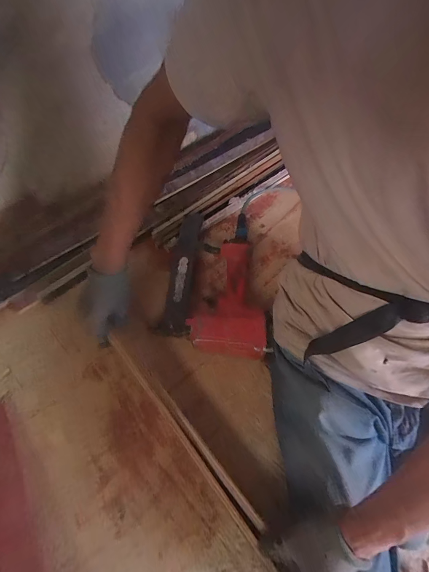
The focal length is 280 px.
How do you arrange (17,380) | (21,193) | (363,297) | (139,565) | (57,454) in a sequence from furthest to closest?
(21,193), (17,380), (57,454), (139,565), (363,297)

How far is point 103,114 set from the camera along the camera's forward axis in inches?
24.30

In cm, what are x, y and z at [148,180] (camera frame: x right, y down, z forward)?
(-10.3, -16.5, 43.6)

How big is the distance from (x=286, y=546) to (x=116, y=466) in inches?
10.84

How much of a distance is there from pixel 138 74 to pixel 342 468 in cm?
84.4

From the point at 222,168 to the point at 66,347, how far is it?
0.600 m

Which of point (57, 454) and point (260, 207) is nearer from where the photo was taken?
point (57, 454)

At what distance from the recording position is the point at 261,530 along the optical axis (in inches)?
15.45

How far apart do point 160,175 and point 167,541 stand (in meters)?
0.563

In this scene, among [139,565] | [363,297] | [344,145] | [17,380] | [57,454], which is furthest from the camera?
[17,380]

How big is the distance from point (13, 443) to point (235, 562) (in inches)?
15.53

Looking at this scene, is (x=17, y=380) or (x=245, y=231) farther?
(x=245, y=231)

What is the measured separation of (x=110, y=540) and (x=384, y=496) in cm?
38.9

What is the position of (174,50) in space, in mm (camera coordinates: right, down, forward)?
(-36, -214, 254)

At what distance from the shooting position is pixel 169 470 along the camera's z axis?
1.524ft

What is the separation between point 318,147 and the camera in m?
0.237

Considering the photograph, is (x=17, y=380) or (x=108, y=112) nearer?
(x=17, y=380)

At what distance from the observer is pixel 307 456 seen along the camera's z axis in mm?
430

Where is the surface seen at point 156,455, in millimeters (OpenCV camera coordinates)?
(-99, 286, 472)

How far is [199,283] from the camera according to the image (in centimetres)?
64.3

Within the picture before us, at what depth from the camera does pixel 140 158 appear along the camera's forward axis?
39.2 centimetres

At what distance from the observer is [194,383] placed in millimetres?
530

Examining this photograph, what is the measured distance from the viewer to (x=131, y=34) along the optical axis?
19.83 inches
